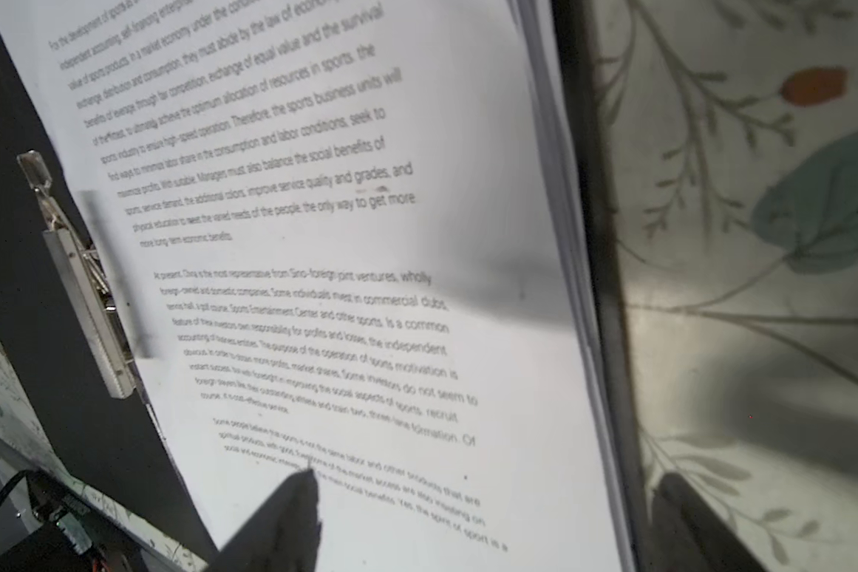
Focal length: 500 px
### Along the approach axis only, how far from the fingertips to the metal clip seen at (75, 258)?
Still 0.121 meters.

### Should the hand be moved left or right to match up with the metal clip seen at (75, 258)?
Left.

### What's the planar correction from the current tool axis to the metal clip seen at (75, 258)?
The gripper should go 0.171 meters to the left and 0.021 meters down.

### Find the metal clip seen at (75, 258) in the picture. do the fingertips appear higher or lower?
In the picture, the fingertips appear lower than the metal clip seen at (75, 258).

